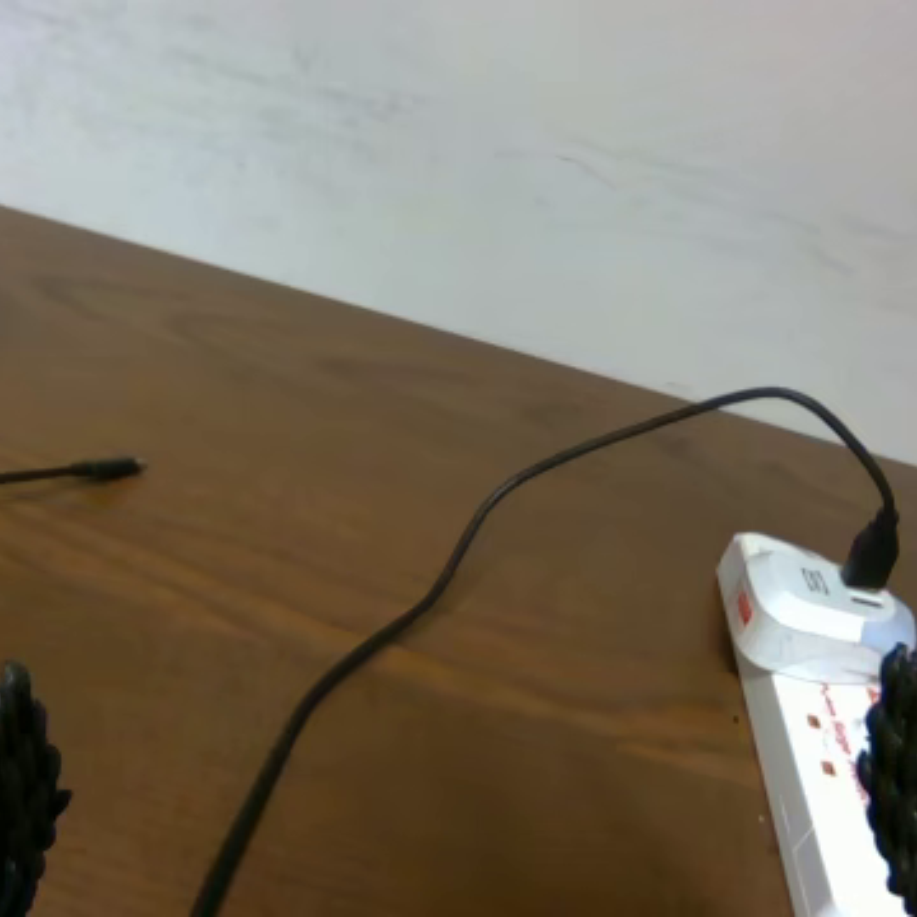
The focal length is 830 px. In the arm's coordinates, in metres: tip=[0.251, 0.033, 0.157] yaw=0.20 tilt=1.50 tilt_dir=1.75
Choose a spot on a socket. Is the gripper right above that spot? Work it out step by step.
Socket: at (824, 739)
Spot straight below the gripper: below the image
Offset right in the image ≈ 0.177 m
Offset up in the image ≈ 0.158 m
Image right, in the arm's axes = (cos(yaw), sin(yaw)) = (cos(0.20), sin(0.20)) = (0.980, 0.199)
Image up, in the arm's axes = (-sin(yaw), cos(yaw)) = (-0.199, 0.980)
Move = offset right × image right + offset up × image up = 0.177 × (0.980, 0.199) + 0.158 × (-0.199, 0.980) = (0.142, 0.190) m
Target = tip + move = (0.251, 0.033) + (0.142, 0.190) = (0.393, 0.223) m
Distance to move = √(0.142² + 0.190²) = 0.237 m
Lined up (within 0.02 m)? 0.237 ≥ 0.02, so no
